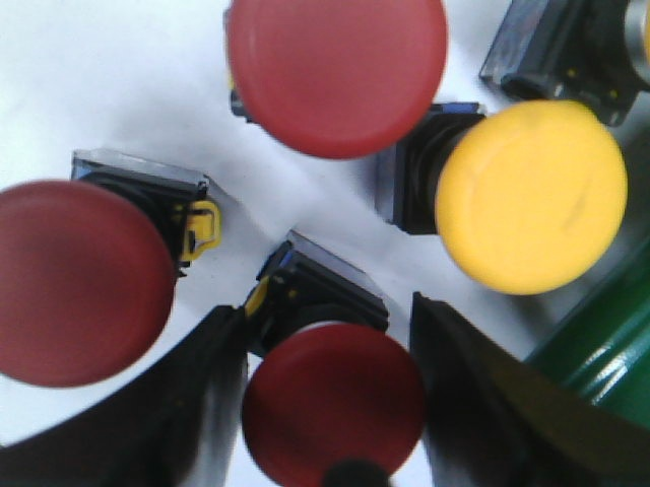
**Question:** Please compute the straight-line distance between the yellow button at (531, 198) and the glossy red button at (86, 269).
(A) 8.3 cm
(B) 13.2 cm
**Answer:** (A) 8.3 cm

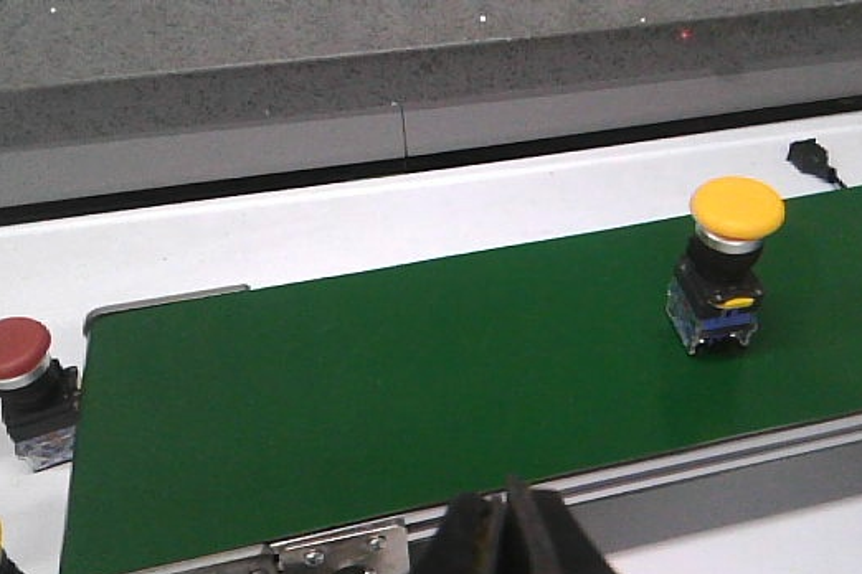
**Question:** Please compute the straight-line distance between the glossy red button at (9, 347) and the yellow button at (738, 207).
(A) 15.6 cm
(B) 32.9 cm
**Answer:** (B) 32.9 cm

